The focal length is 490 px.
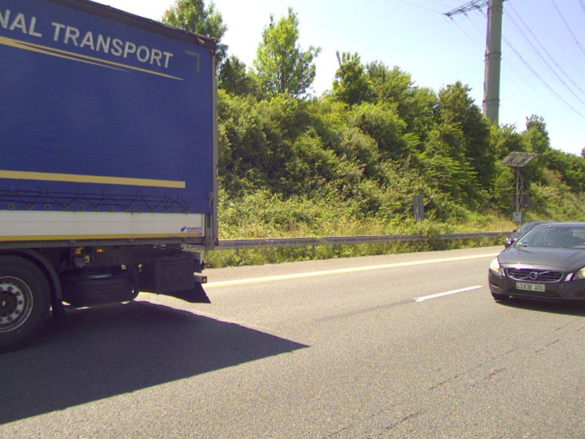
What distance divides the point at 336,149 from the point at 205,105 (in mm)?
23756

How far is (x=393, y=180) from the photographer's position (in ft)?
103

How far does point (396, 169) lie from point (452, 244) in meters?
7.97

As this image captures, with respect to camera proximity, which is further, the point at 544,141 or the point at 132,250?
the point at 544,141

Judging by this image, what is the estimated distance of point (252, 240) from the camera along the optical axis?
1649cm

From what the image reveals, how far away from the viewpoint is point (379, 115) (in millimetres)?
36380

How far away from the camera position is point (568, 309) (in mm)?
8838

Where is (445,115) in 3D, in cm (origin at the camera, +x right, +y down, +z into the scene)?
(1408, -935, 4845)

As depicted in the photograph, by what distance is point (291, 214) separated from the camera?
874 inches

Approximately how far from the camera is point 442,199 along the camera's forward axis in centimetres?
3630

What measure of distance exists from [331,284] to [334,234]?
9.60m

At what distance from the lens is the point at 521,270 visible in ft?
30.6

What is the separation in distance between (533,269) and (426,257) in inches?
405

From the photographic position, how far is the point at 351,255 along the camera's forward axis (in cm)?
1987

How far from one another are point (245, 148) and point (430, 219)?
1266cm

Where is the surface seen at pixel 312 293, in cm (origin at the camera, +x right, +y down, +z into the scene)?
(36, 141, 987)

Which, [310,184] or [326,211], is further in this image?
[310,184]

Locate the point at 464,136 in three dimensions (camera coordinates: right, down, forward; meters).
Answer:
(13.79, -6.52, 42.46)

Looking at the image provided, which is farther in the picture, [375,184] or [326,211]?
[375,184]

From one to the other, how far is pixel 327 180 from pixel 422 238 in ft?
19.0

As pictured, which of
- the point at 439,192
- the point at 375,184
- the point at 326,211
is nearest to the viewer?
the point at 326,211

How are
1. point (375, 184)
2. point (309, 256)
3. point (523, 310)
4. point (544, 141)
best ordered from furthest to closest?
point (544, 141), point (375, 184), point (309, 256), point (523, 310)

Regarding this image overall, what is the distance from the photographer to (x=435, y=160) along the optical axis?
37975 millimetres
